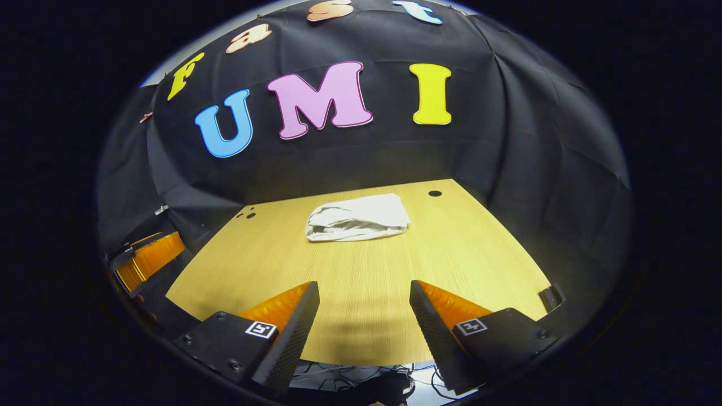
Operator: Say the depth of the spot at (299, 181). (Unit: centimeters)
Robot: About 76.4 centimeters
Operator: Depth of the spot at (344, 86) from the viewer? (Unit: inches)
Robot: About 19.5 inches
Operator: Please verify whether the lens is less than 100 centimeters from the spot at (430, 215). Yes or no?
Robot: Yes
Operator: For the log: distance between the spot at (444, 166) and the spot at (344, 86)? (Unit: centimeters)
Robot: About 57.1 centimeters
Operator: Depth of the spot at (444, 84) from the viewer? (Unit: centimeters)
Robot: About 47.9 centimeters
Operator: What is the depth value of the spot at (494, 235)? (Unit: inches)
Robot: About 16.0 inches
